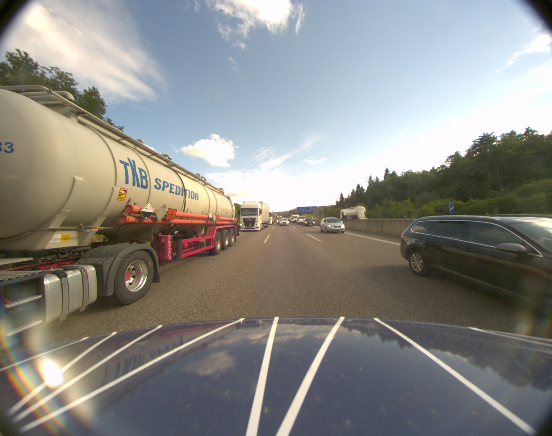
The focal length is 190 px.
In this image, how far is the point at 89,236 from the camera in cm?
341

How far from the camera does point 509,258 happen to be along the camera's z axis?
2695 mm

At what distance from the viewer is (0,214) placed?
2387 millimetres

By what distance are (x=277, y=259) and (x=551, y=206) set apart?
43608 millimetres

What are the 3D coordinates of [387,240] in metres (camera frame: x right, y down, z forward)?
(6.92, 1.29, 12.11)

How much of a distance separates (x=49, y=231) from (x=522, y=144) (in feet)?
332

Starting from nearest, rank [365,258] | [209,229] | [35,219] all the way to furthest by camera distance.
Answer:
[35,219] → [365,258] → [209,229]

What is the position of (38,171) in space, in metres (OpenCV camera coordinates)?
(-3.07, -0.63, 2.49)

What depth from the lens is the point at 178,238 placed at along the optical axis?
781 cm

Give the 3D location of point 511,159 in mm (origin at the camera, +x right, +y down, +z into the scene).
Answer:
(76765, -19994, 63620)

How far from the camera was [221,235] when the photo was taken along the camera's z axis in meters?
9.57

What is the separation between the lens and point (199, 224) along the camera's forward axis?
7773 millimetres

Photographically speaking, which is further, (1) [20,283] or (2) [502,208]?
(2) [502,208]

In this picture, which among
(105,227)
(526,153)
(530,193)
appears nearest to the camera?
(105,227)

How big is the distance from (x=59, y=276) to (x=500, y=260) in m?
6.66

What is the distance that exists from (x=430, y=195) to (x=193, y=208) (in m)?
90.3

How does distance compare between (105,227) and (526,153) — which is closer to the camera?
(105,227)

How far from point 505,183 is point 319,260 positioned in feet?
300

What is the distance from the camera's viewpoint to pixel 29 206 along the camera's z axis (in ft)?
8.17

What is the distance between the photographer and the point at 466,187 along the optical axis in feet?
240

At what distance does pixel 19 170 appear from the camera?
2399mm

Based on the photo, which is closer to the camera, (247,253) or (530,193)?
(247,253)

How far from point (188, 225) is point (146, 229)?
1901mm
